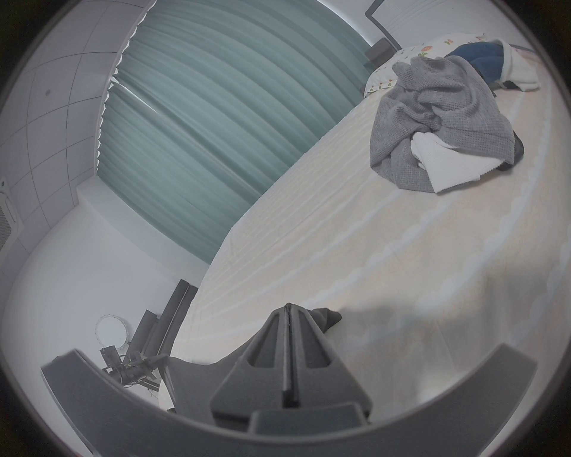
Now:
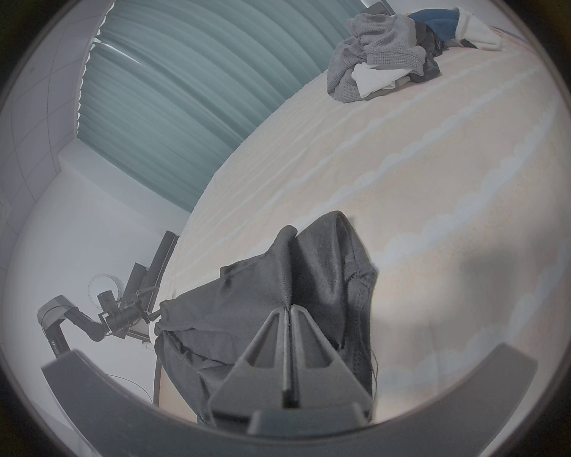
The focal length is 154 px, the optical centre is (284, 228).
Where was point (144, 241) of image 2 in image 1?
[158, 288]
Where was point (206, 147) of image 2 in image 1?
[223, 200]
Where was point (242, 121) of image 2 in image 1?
[259, 176]
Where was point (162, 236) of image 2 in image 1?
[176, 284]
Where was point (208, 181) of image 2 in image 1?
[225, 233]
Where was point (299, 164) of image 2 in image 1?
[354, 302]
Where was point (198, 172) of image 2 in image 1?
[215, 224]
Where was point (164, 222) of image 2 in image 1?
[179, 271]
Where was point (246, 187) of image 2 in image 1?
[272, 291]
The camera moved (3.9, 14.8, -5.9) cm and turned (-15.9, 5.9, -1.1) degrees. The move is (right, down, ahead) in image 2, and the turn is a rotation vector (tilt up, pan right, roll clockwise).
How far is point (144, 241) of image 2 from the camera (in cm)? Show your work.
In image 1: (158, 288)
Lens distortion: too large to triangulate
Depth ≈ 177.3 cm
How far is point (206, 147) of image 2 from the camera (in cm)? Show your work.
In image 1: (223, 200)
Lens distortion: too large to triangulate
Depth ≈ 147.4 cm
